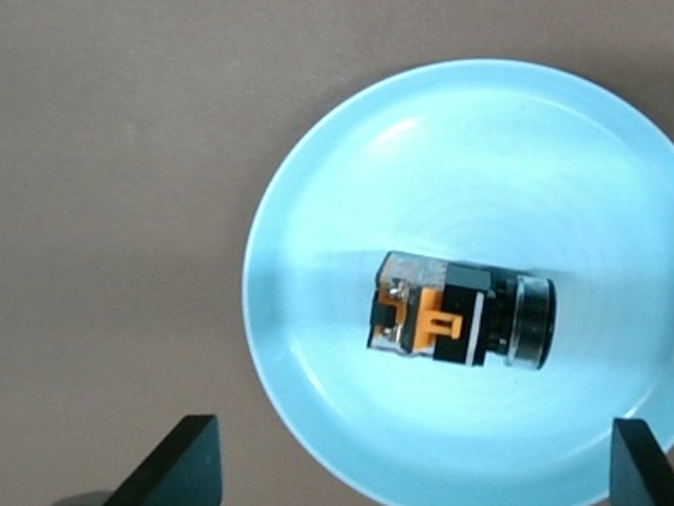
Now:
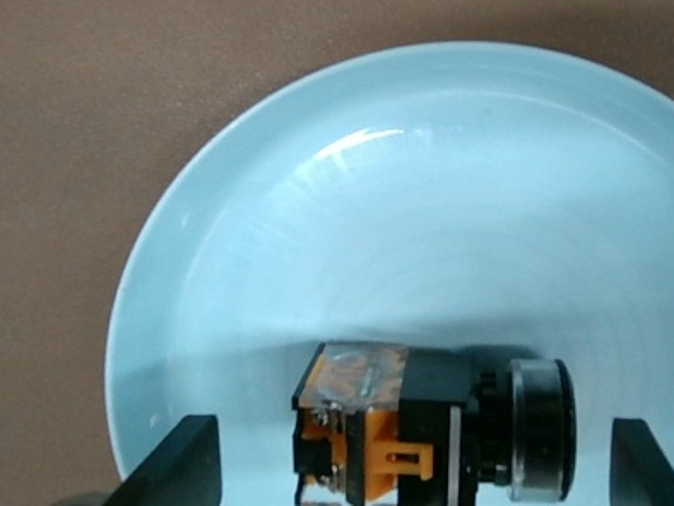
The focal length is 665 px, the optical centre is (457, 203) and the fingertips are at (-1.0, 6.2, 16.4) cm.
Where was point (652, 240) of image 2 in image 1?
[621, 208]
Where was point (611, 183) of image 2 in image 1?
[598, 166]
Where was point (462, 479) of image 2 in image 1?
[479, 340]
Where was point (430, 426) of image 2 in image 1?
[462, 303]
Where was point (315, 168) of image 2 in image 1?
[402, 132]
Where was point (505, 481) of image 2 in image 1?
[504, 351]
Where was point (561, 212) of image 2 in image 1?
[562, 182]
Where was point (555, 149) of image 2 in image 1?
[563, 139]
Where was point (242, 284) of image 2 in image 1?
[340, 204]
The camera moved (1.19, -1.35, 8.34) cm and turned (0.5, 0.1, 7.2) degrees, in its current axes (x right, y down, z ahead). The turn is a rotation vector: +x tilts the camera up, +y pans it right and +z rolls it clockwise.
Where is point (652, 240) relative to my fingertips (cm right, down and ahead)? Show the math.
Match in image 1: (621, 208)
Lens distortion: small
With the camera's turn undone = (621, 208) rotated by (-0.5, -0.1, -7.2) degrees = (619, 193)
Shift in y = 193 − 240 = -47 px
Pixels from centre = 193 − 203 = -10 px
Depth = (focal length × move down − pixels from centre × move ahead) ÷ shift = (665 × (-1.35) − (-10) × 8.34) ÷ (-47) = (-897.75 − (-83.4)) ÷ (-47) = -814.35 ÷ (-47) = 17.3 cm
Right of the camera = (x − centre x) × depth ÷ focal length = (652 − 457) × 17.3 ÷ 665 = 5.1 cm
Down from the camera = (y − centre y) × depth ÷ focal length = (240 − 203) × 17.3 ÷ 665 = 1.0 cm
From the fingertips = (right, down, depth) − fingertips = (5.1, 1.0, 17.3) − (-1.0, 6.2, 16.4) = (6.1, -5.2, 0.9) cm
Between the fingers? no
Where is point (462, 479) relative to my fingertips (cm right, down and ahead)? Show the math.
Match in image 1: (479, 340)
Lens distortion: small
With the camera's turn undone = (479, 340) rotated by (-0.5, -0.1, -7.2) degrees = (495, 342)
Shift in y = 342 − 479 = -137 px
Pixels from centre = 342 − 203 = 139 px
Depth = (focal length × move down − pixels from centre × move ahead) ÷ shift = (665 × (-1.35) − 139 × 8.34) ÷ (-137) = (-897.75 − 1159.26) ÷ (-137) = -2057.01 ÷ (-137) = 15.0 cm
Right of the camera = (x − centre x) × depth ÷ focal length = (462 − 457) × 15.0 ÷ 665 = 0.1 cm
Down from the camera = (y − centre y) × depth ÷ focal length = (479 − 203) × 15.0 ÷ 665 = 6.2 cm
From the fingertips = (right, down, depth) − fingertips = (0.1, 6.2, 15.0) − (-1.0, 6.2, 16.4) = (1.1, 0.0, -1.4) cm
Between the fingers? yes
